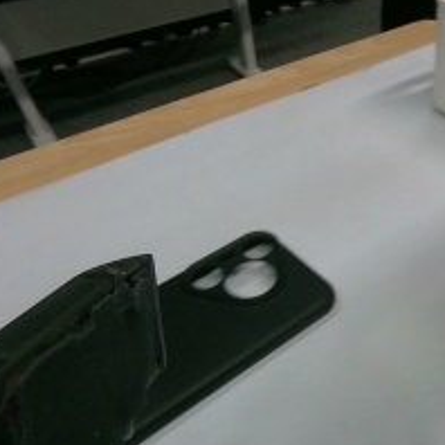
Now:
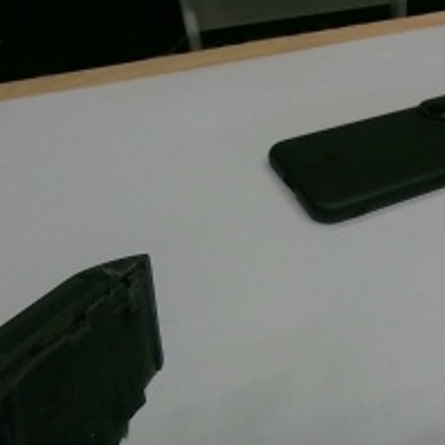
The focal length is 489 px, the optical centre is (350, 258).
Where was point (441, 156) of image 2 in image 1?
[202, 358]
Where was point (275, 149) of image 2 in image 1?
out of view
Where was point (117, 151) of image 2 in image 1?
out of view
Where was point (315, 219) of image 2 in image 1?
out of view
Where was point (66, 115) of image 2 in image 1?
out of view
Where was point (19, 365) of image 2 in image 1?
on the gripper
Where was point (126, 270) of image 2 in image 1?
on the gripper
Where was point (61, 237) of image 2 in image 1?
out of view
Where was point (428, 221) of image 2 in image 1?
out of view
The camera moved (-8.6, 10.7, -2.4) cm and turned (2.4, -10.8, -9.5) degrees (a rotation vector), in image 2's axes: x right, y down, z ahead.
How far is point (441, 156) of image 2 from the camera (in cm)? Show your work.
Same point in image 1: (202, 358)
Lens distortion: small
With the camera's turn undone = (202, 358) rotated by (-2.4, 10.8, 9.5) degrees = (282, 357)
Parallax in y = 357 - 156 = 201 px
Pixels from centre = 357 - 258 = 99 px
Depth = (focal length * move down - pixels from centre * move ahead) / parallax = (489 * 10.7 - 99 * (-2.4)) / 201 = (5232.3 - (-237.6)) / 201 = 5469.9 / 201 = 27.2 cm
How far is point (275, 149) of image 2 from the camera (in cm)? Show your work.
Same point in image 1: out of view, so can't triangulate
Depth by eye ~ 27.8 cm
